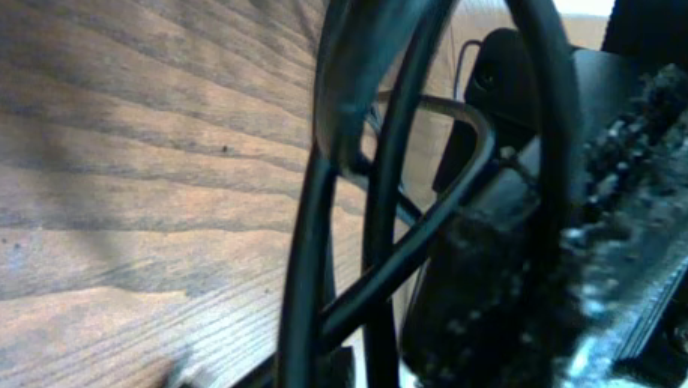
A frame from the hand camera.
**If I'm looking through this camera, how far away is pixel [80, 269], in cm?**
12.3

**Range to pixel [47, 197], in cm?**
11.2

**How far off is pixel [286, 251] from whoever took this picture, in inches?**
8.7

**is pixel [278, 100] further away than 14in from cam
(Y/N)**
N

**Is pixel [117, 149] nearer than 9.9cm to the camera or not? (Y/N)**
N

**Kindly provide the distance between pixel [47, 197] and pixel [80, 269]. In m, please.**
0.021

